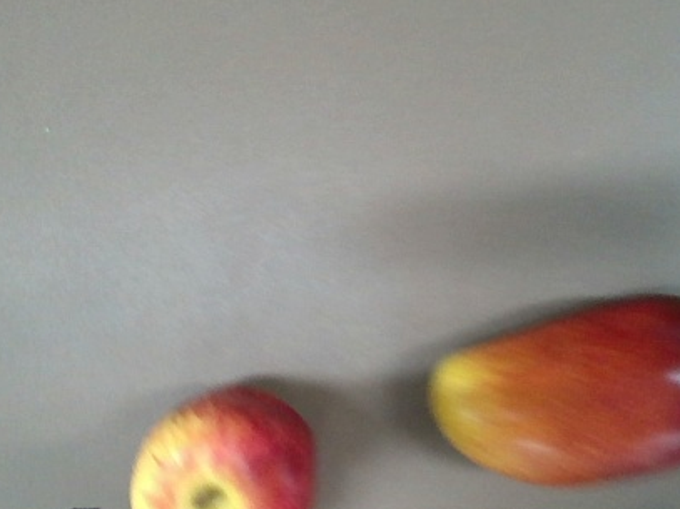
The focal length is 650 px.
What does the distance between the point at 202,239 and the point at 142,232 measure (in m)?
0.028

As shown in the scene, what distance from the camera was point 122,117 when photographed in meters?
0.290

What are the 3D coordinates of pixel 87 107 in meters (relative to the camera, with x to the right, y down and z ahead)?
(-0.112, -0.065, 0.291)

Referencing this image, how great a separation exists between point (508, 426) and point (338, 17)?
18.0 cm

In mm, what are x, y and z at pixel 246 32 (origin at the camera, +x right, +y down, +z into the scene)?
(-40, -95, 283)

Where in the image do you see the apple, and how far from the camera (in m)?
[219, 484], 0.224 m

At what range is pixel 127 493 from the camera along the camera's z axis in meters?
0.293

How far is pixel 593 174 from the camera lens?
26.9cm

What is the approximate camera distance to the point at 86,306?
29.3 centimetres

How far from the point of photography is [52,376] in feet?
0.969

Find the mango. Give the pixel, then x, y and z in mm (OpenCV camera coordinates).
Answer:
(605, 389), at (90, 46, 218)

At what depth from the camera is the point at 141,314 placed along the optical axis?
29.1cm

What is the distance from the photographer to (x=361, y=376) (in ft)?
0.921

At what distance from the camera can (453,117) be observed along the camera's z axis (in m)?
0.275

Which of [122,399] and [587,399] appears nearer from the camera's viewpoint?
[587,399]

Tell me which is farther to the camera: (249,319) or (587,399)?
(249,319)

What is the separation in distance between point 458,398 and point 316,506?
94 mm

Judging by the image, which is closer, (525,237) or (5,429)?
(525,237)

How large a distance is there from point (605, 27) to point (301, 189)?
5.52 inches
